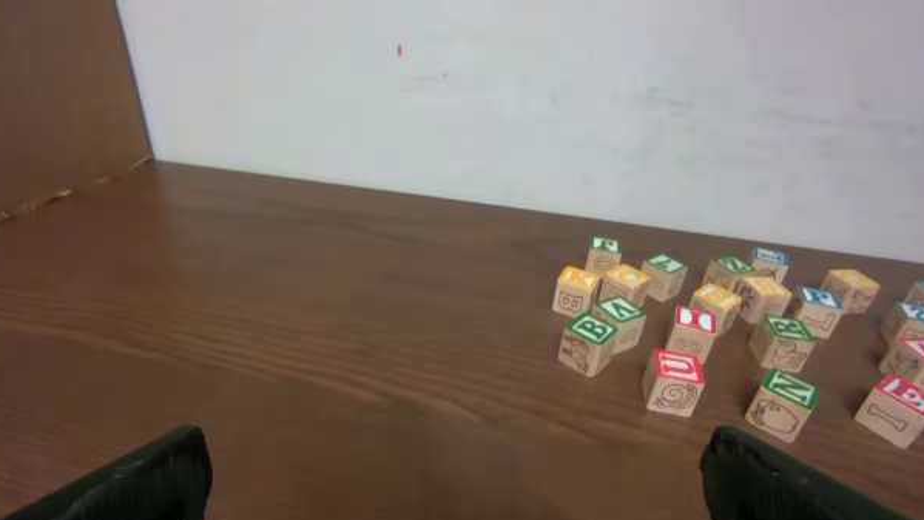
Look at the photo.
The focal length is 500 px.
How far forward must the end effector still travel before its fingertips draw level with the block at column 900, row 408 in m? Digits only.
Answer:
0.178
Would moving the gripper 0.32 m in its pointing direction leave it still before the cube at column 673, row 383?
Answer:
nope
Is the cube at column 673, row 383 sitting left or right of the fingertips?
Answer:
right
